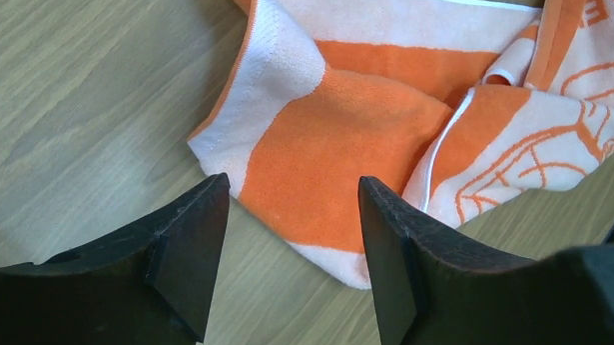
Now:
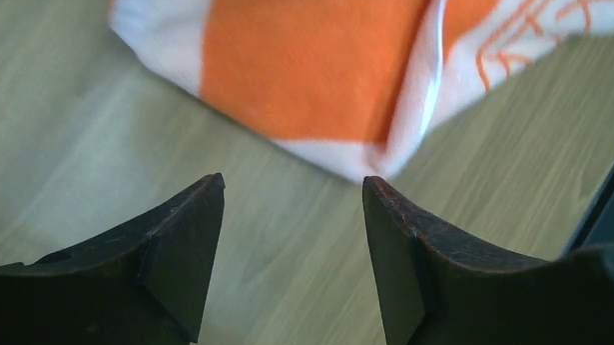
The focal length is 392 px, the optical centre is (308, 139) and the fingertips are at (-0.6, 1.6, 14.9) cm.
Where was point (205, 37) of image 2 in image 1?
[252, 156]
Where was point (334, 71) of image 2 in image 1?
[344, 193]
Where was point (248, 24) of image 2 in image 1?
[285, 151]
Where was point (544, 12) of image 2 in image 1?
[510, 170]
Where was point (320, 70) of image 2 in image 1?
[334, 191]
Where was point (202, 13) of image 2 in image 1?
[255, 141]
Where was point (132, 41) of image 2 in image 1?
[201, 155]
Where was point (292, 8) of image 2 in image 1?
[320, 144]
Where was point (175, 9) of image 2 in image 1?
[239, 138]
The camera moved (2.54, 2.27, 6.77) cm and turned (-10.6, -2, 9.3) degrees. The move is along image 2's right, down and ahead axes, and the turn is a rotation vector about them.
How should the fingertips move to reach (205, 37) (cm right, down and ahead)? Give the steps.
In image 1: (252, 156)
Lens distortion: small
Corrected for the turn = (252, 156) rotated by (10.6, 2, -9.3) degrees = (263, 91)
Shift in x = 263 - 205 = 58 px
Pixels from centre = 263 - 308 = -45 px
Depth = (focal length * move right - pixels from centre * move ahead) / shift = (392 * 2.54 - (-45) * 6.77) / 58 = (995.68 - (-304.65)) / 58 = 1300.33 / 58 = 22.4 cm
Right of the camera = (x - centre x) * depth / focal length = (205 - 308) * 22.4 / 392 = -5.9 cm
Down from the camera = (y - centre y) * depth / focal length = (37 - 139) * 22.4 / 392 = -5.8 cm
Offset = (right, down, depth) - fingertips = (-5.9, -5.8, 22.4) - (-0.6, 1.6, 14.9) = (-5.3, -7.4, 7.5) cm
Between the fingers? no
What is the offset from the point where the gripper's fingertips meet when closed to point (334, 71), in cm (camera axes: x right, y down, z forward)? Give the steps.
In image 1: (344, 193)
Lens distortion: small
Corrected for the turn = (344, 193) rotated by (10.6, 2, -9.3) degrees = (360, 113)
Shift in y = 113 - 71 = 42 px
Pixels from centre = 113 - 139 = -26 px
Depth = (focal length * move down - pixels from centre * move ahead) / shift = (392 * 2.27 - (-26) * 6.77) / 42 = (889.84 - (-176.02)) / 42 = 1065.86 / 42 = 25.4 cm
Right of the camera = (x - centre x) * depth / focal length = (334 - 308) * 25.4 / 392 = 1.7 cm
Down from the camera = (y - centre y) * depth / focal length = (71 - 139) * 25.4 / 392 = -4.4 cm
Offset = (right, down, depth) - fingertips = (1.7, -4.4, 25.4) - (-0.6, 1.6, 14.9) = (2.3, -6.0, 10.5) cm
Between the fingers? no
